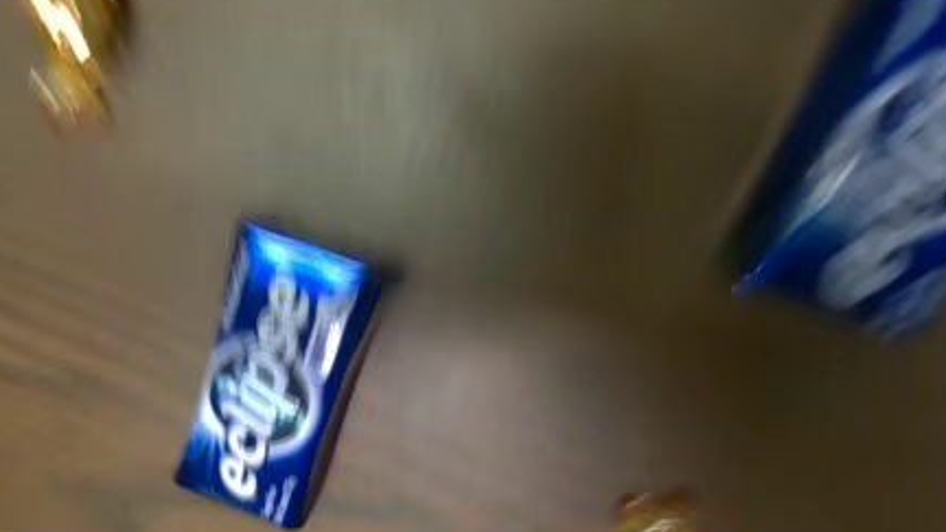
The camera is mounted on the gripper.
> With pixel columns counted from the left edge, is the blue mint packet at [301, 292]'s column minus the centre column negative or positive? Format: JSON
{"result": "negative"}
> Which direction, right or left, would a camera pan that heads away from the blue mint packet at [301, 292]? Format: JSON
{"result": "right"}
